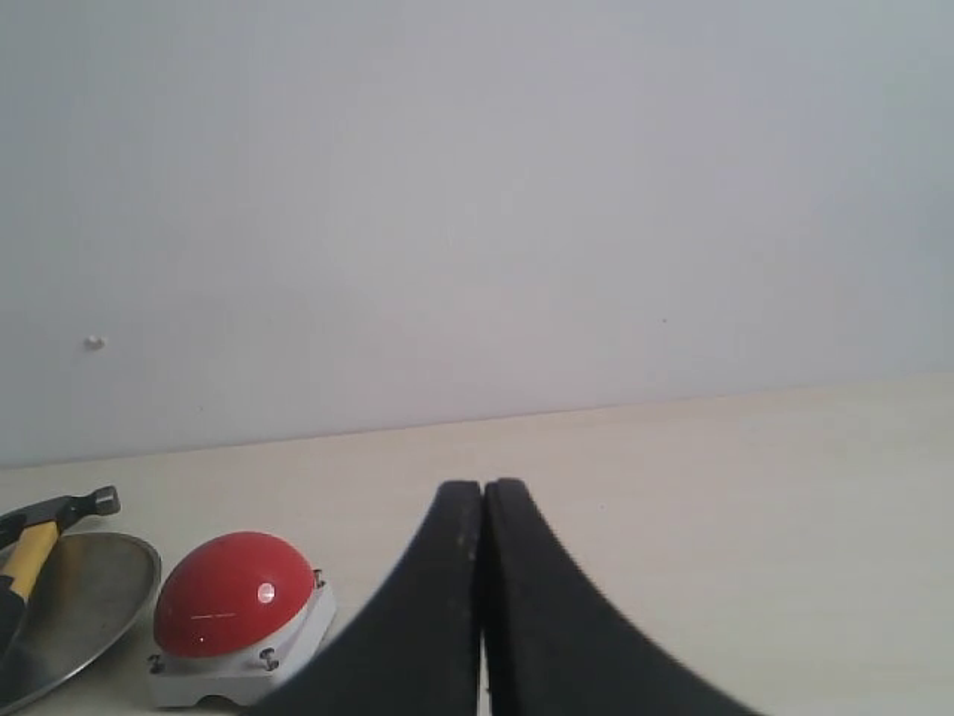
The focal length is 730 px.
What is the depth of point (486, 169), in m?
0.62
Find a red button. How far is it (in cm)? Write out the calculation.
Pixel: (233, 594)
Endpoints: (154, 619), (331, 619)
Span in pixels = 331 − 154 = 177 px
Actual span ≈ 9.7 cm
Distance from the camera = focal length × actual span ÷ span in pixels = 730 × 9.7 ÷ 177 = 40.0 cm
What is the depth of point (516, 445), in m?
0.64
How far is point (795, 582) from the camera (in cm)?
43.4
